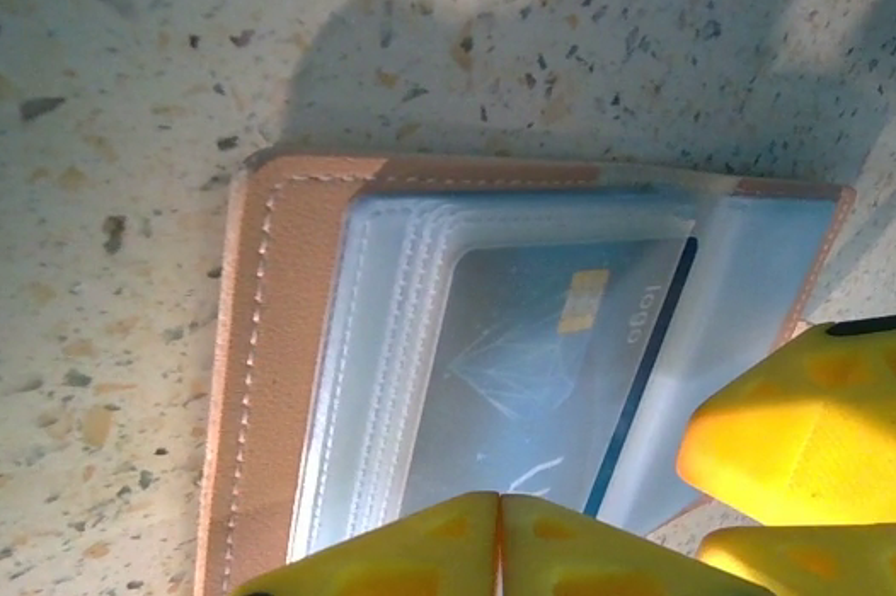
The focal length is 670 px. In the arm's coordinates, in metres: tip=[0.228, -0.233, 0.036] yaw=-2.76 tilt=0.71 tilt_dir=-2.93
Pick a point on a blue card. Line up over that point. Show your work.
Blue card: at (525, 363)
Where the gripper would land: (433, 461)
Offset right in the picture ~ 0.017 m
Offset up in the picture ~ 0.011 m
Picture right, in the arm's axes = (cos(yaw), sin(yaw)) = (cos(-2.76), sin(-2.76)) = (-0.928, -0.372)
Picture up, in the arm's axes = (-sin(yaw), cos(yaw)) = (0.372, -0.928)
Move = offset right * picture right + offset up * picture up = 0.017 * (-0.928, -0.372) + 0.011 * (0.372, -0.928) = (-0.012, -0.017) m
Goal = tip + move = (0.228, -0.233) + (-0.012, -0.017) = (0.216, -0.250) m
Distance to move = sqrt((-0.012)**2 + (-0.017)**2) = 0.021 m
Already lined up (within 0.02 m)? 0.021 >= 0.02, so no
